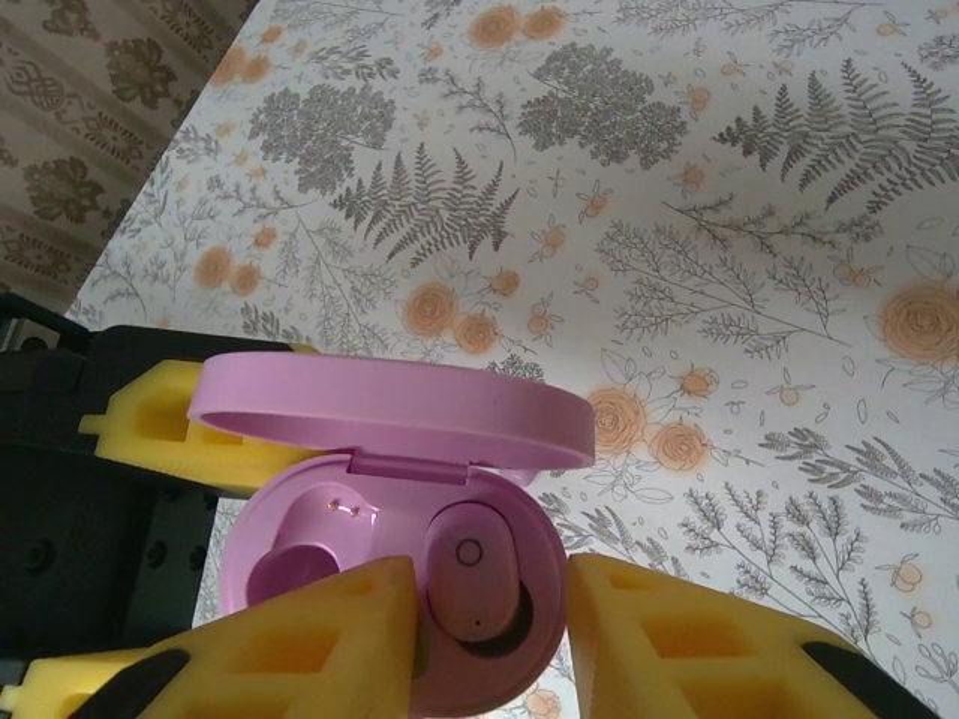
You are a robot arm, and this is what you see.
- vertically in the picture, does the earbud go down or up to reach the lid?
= up
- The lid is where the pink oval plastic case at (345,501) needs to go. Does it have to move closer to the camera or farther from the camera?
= closer
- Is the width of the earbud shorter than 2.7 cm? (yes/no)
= yes
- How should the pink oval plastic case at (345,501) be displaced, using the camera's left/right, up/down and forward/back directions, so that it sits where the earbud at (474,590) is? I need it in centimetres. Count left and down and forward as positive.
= (-2.3, 1.2, -1.1)
